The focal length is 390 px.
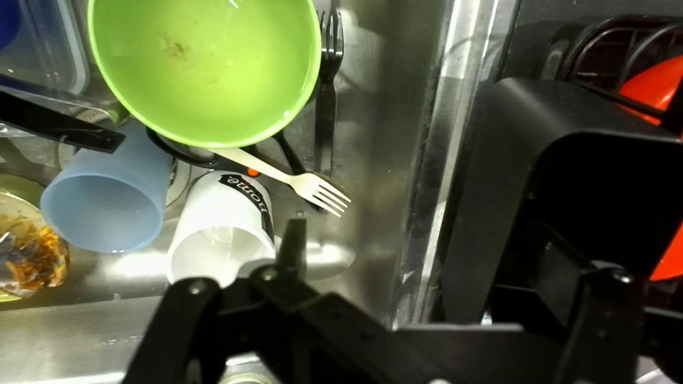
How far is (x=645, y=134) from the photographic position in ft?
0.426

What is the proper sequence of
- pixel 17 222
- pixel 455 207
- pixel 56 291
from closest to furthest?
pixel 455 207 → pixel 17 222 → pixel 56 291

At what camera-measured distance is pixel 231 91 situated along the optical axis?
31.8cm

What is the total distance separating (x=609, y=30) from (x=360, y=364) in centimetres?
22.3

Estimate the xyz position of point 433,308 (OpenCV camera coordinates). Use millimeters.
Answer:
(82, 105, 353)

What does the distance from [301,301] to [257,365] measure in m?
0.291

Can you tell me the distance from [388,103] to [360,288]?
0.187 meters

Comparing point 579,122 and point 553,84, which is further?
point 553,84

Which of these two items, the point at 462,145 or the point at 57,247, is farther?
the point at 57,247

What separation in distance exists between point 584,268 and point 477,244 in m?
0.066

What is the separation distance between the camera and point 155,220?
0.342 metres

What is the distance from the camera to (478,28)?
238 mm

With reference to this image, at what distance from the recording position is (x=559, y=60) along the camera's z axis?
216mm

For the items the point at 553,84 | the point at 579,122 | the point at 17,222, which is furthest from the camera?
the point at 17,222

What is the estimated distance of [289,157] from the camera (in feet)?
1.302

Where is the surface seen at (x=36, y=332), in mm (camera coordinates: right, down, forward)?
(-276, 127, 354)

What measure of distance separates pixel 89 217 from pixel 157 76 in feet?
0.465

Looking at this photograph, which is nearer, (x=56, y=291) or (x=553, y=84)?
(x=553, y=84)

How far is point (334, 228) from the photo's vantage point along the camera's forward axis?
432 millimetres

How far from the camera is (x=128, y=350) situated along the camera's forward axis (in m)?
0.342

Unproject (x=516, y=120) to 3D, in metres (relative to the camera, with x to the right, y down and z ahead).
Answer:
(0.072, -0.030, 0.161)

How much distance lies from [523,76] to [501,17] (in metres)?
0.044

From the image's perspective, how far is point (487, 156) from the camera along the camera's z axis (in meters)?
0.187
